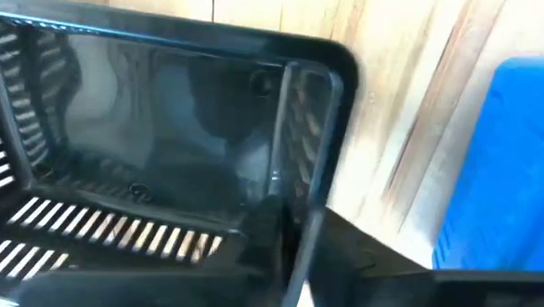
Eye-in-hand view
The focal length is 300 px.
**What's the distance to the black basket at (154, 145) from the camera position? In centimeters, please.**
Depth: 13.2cm.

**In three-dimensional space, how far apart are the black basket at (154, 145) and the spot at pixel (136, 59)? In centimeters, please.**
That's roughly 3.7cm.

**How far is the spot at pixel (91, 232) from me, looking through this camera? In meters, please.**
0.135m.

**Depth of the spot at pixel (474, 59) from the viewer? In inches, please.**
The camera is 4.2in from the spot at pixel (474, 59).

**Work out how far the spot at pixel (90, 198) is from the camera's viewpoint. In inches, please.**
5.8in, roughly.

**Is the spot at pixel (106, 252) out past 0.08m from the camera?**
yep

